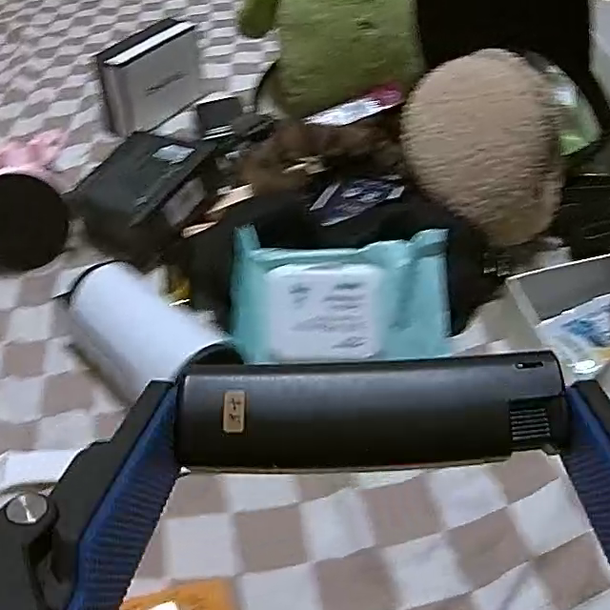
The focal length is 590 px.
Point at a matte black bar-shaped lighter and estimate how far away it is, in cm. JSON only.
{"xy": [369, 414], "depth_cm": 10.6}
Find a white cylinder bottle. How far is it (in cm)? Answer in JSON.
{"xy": [145, 331], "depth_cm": 32.1}
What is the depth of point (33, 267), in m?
0.44
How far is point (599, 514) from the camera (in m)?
0.09
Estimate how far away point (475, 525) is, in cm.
29.3
